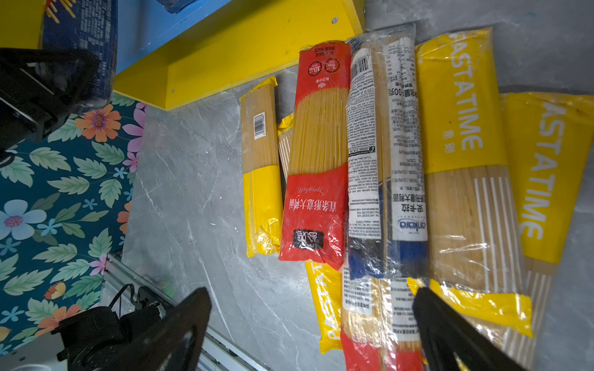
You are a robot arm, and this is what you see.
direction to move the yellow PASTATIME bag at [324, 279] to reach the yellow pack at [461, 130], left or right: right
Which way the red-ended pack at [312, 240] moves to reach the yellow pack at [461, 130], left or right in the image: right.
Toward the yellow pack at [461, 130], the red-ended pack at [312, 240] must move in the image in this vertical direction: up.
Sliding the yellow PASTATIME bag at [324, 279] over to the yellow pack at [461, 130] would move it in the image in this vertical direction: up.
